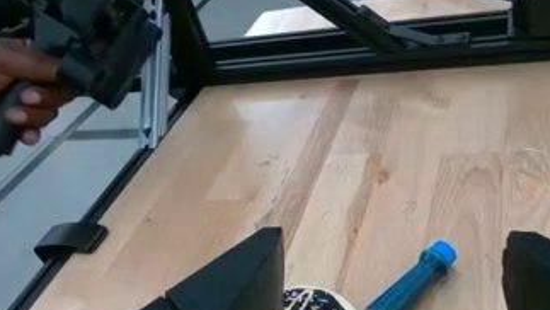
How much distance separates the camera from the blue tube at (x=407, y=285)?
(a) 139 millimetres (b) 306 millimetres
b
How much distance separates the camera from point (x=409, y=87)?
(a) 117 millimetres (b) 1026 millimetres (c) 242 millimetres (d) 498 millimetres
d
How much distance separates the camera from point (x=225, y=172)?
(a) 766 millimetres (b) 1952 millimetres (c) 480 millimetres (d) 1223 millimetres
c
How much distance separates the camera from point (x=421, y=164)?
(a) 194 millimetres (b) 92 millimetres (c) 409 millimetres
c
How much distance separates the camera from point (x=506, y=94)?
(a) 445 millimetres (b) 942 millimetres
a
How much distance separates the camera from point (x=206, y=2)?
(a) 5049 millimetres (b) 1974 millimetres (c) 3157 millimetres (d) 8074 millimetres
c
